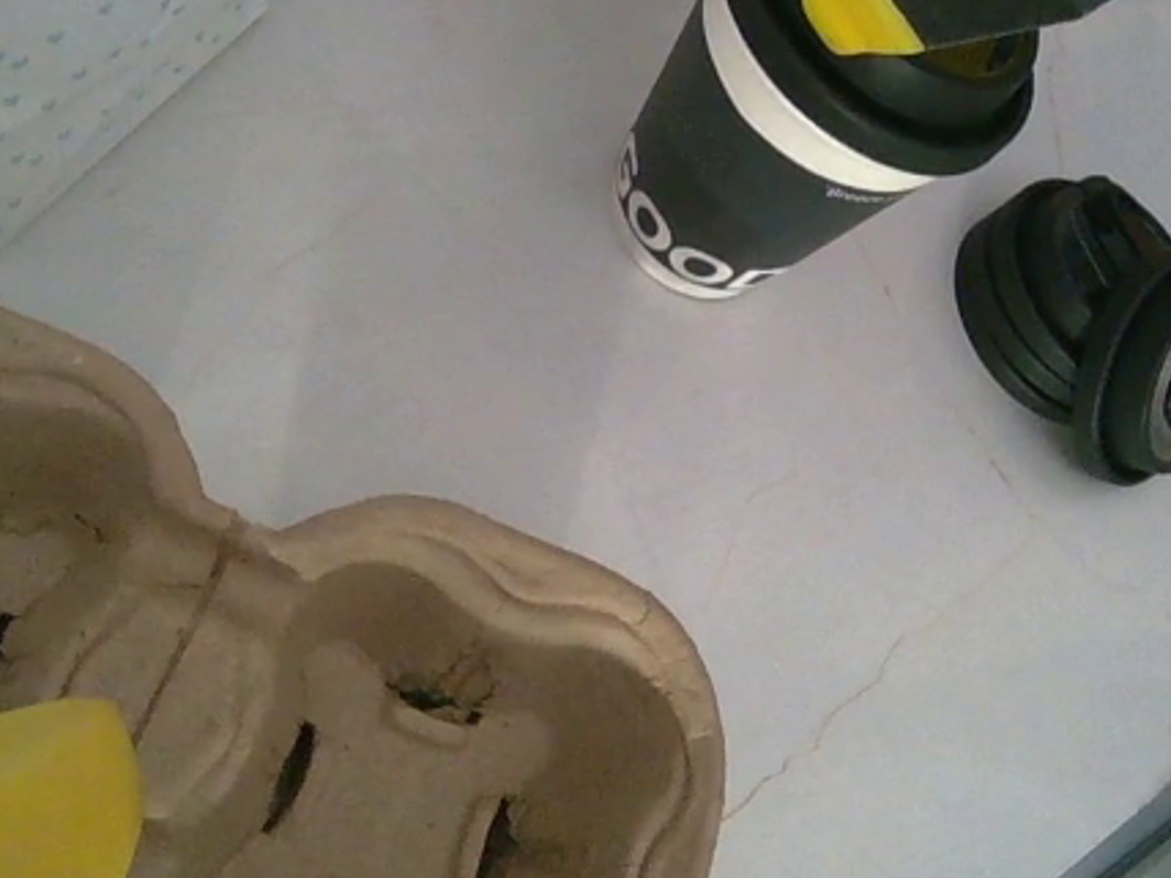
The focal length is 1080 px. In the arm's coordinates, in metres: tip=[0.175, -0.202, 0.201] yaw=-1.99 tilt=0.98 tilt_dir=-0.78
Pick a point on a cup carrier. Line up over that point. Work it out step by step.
Cup carrier: at (187, 622)
Spot straight below the gripper: (323, 813)
Error right in the picture ≈ -0.035 m
Error up in the picture ≈ 0.028 m
Picture right, in the arm's axes = (cos(yaw), sin(yaw)) = (cos(-1.99), sin(-1.99)) = (-0.407, -0.913)
Picture up, in the arm's axes = (-sin(yaw), cos(yaw)) = (0.913, -0.407)
Move = error right × picture right + error up × picture up = -0.035 × (-0.407, -0.913) + 0.028 × (0.913, -0.407) = (0.040, 0.021) m
New position = tip + move = (0.175, -0.202) + (0.040, 0.021) = (0.215, -0.181) m
Length of the move = √(0.040² + 0.021²) = 0.045 m
Lined up before moving (within 0.02 m)? 0.045 ≥ 0.02, so no
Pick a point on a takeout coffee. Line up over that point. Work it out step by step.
Takeout coffee: at (778, 173)
Spot straight below the gripper: (323, 813)
Error right in the picture ≈ 0.080 m
Error up in the picture ≈ 0.143 m
Picture right, in the arm's axes = (cos(yaw), sin(yaw)) = (cos(-1.99), sin(-1.99)) = (-0.407, -0.913)
Picture up, in the arm's axes = (-sin(yaw), cos(yaw)) = (0.913, -0.407)
Move = error right × picture right + error up × picture up = 0.080 × (-0.407, -0.913) + 0.143 × (0.913, -0.407) = (0.098, -0.131) m
New position = tip + move = (0.175, -0.202) + (0.098, -0.131) = (0.273, -0.333) m
Length of the move = √(0.098² + (-0.131)²) = 0.164 m
Lined up before moving (within 0.02 m)? 0.164 ≥ 0.02, so no
